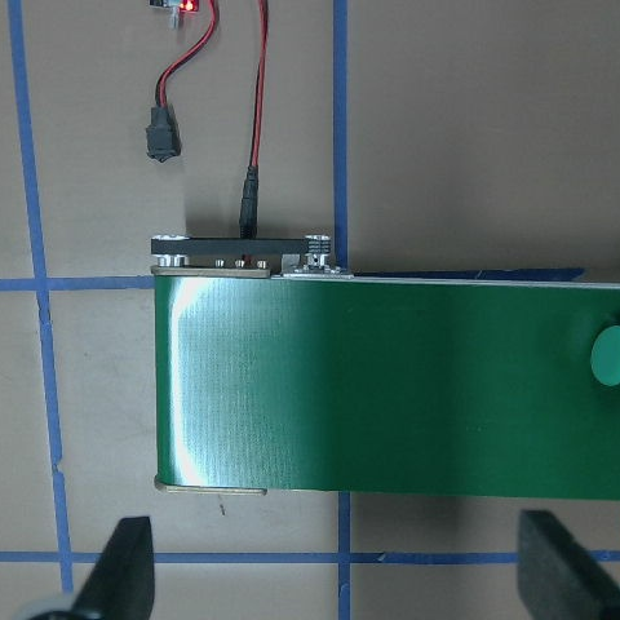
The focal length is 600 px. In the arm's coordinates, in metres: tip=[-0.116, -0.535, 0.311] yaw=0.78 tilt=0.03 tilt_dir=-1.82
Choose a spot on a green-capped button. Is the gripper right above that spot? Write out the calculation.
Green-capped button: at (614, 354)
Spot straight below the gripper: (315, 349)
Offset right in the picture ≈ 0.191 m
Offset up in the picture ≈ -0.003 m
Picture right, in the arm's axes = (cos(yaw), sin(yaw)) = (cos(0.78), sin(0.78)) = (0.711, 0.703)
Picture up, in the arm's axes = (-sin(yaw), cos(yaw)) = (-0.703, 0.711)
Move = offset right × picture right + offset up × picture up = 0.191 × (0.711, 0.703) + (-0.003) × (-0.703, 0.711) = (0.138, 0.132) m
Target = tip + move = (-0.116, -0.535) + (0.138, 0.132) = (0.022, -0.403) m
Distance to move = √(0.138² + 0.132²) = 0.191 m
Lined up (within 0.02 m)? 0.191 ≥ 0.02, so no
